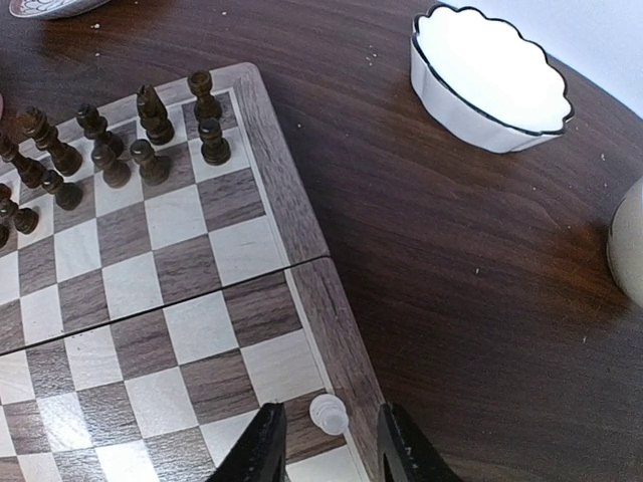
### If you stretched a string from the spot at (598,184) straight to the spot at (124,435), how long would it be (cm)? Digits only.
39.4

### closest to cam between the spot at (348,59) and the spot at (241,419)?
spot at (241,419)

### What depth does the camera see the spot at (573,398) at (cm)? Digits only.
17.6

